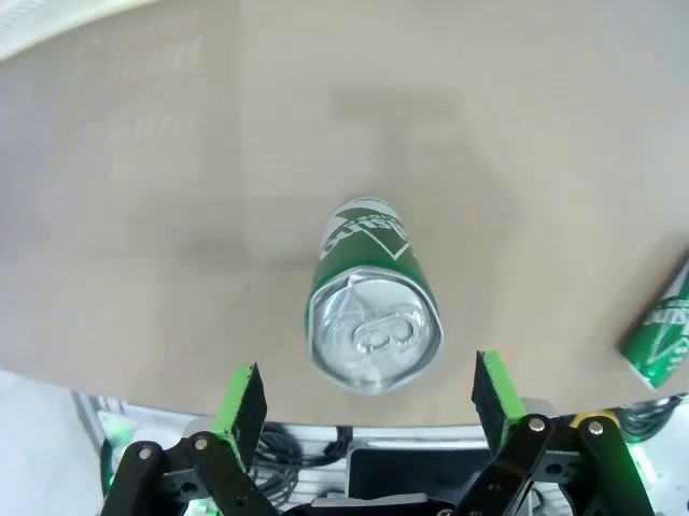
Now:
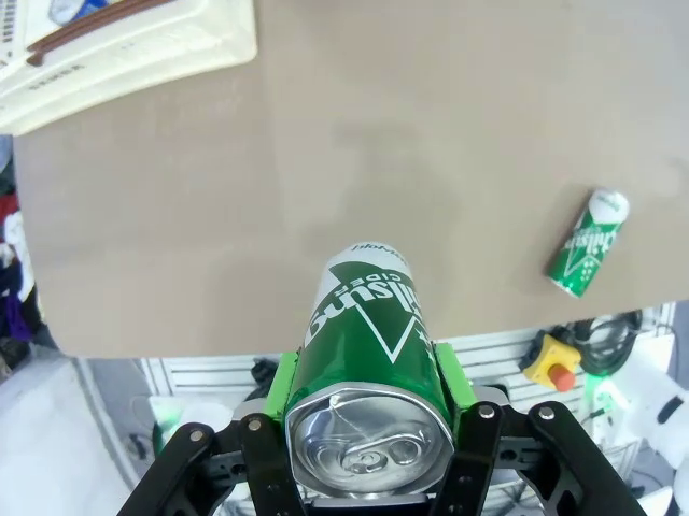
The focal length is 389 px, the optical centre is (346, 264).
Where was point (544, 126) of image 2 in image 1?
[656, 142]
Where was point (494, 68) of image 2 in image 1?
[601, 42]
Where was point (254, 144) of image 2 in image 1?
[213, 114]
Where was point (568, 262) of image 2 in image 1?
[657, 344]
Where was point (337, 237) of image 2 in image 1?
hidden
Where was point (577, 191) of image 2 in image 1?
[678, 241]
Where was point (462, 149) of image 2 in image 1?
[545, 159]
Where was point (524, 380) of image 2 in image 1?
hidden
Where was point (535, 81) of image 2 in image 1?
[651, 74]
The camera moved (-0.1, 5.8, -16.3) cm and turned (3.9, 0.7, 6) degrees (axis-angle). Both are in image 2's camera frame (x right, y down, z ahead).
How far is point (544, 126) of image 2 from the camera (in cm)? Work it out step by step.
In image 1: (656, 142)
Lens distortion: too large to triangulate
Depth by eye ~ 40.2 cm
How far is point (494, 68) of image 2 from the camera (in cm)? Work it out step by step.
In image 1: (601, 42)
Lens distortion: too large to triangulate
Depth by eye ~ 38.6 cm
